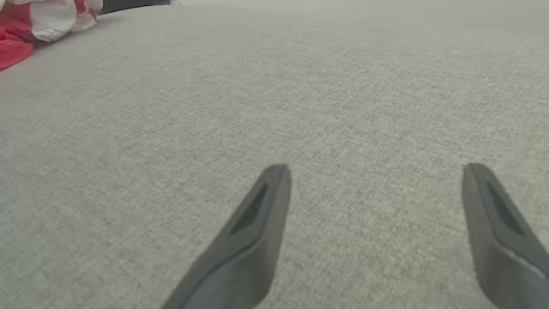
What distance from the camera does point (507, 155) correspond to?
0.14 meters

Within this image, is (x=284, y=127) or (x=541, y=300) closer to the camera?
(x=541, y=300)

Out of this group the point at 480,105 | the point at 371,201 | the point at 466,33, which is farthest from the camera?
the point at 466,33

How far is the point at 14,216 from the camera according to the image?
17.9 cm

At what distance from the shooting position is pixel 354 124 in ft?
0.58

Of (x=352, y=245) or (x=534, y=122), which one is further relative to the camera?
(x=534, y=122)

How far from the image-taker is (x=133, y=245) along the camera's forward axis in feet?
0.48

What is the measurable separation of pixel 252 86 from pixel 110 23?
277 mm

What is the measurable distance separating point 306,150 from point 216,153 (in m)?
0.04

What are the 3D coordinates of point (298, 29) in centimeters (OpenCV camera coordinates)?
(1.9, -9.5, 32.4)

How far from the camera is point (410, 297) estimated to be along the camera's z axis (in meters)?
0.10

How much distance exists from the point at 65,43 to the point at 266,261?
38.5 centimetres

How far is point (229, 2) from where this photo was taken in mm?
935

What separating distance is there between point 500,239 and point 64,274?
0.13 metres

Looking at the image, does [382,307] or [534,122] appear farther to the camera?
[534,122]

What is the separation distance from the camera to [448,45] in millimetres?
247

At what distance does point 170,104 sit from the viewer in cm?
23.4

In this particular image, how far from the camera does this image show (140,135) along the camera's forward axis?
0.692ft

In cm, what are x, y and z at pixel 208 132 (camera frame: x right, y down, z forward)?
(-2.8, -1.0, 19.7)

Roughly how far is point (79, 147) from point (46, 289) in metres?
0.09

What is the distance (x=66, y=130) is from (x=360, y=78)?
0.486 feet

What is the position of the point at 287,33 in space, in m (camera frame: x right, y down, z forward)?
(0.010, -0.092, 0.323)

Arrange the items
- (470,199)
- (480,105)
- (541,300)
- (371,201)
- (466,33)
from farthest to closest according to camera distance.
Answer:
1. (466,33)
2. (480,105)
3. (371,201)
4. (470,199)
5. (541,300)
